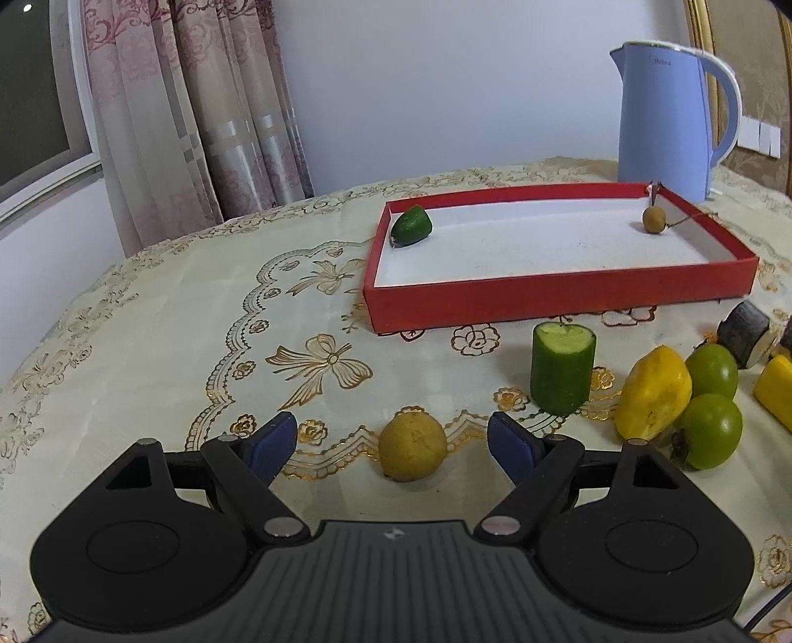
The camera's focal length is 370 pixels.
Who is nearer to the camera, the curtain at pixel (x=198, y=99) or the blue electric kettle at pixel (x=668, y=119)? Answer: blue electric kettle
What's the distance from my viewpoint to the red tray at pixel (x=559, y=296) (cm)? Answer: 21.6
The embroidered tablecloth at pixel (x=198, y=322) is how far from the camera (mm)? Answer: 307
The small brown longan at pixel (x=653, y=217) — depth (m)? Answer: 0.287
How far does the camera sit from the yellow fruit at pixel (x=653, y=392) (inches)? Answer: 5.1
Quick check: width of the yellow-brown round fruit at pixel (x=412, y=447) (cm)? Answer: 2.9
